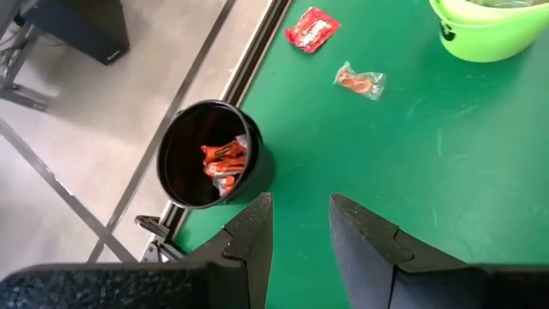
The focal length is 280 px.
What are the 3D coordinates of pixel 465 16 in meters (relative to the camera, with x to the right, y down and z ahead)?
(0.199, -0.148, 0.290)

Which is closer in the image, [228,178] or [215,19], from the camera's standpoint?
[228,178]

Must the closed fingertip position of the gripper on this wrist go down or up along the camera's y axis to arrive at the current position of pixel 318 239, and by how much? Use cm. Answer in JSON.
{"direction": "down", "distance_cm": 9.6}

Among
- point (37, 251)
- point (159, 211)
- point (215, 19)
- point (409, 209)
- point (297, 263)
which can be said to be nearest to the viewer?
point (409, 209)

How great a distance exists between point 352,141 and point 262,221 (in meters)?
0.347

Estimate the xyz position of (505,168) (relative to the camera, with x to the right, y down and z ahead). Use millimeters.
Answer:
(270, 13, 324)

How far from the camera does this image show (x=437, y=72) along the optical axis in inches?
14.99

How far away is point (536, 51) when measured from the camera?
34.2cm

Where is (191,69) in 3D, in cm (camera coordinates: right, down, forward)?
(-53.7, -55.0, 174.7)

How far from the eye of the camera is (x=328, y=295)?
1.204 ft

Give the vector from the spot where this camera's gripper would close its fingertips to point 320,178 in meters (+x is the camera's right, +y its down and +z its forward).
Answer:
(0.054, 0.012, 0.300)

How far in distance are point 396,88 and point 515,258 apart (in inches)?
9.74

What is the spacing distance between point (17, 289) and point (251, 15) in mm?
1842

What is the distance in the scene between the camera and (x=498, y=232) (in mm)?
312

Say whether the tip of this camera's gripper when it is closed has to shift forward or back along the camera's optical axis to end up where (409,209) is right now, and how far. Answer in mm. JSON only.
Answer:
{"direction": "forward", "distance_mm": 244}

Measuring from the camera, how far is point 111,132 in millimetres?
1912

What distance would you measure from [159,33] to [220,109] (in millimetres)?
1925

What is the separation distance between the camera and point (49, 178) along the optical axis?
206.7cm

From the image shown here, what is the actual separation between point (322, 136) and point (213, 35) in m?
1.589

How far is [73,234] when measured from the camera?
1813 millimetres

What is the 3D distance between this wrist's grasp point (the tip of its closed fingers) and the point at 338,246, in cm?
2.2

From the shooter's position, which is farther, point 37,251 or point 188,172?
point 37,251

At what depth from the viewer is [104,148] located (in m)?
1.903

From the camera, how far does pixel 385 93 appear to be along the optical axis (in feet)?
1.320

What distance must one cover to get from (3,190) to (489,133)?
3.193 meters

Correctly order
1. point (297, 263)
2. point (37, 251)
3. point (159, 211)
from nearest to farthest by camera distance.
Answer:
point (297, 263)
point (159, 211)
point (37, 251)
